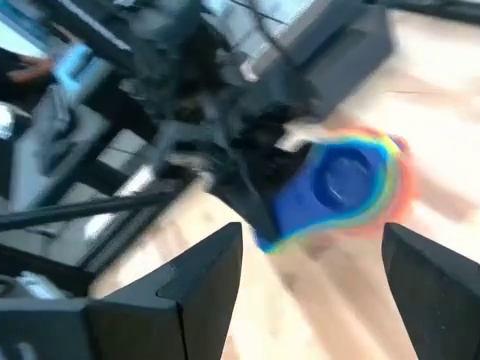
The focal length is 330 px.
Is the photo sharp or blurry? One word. Blurry
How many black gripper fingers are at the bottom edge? There are two black gripper fingers.
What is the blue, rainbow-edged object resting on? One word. Table
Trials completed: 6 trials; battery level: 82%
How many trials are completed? 6 trials
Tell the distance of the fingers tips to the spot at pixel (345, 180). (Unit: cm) 15.1
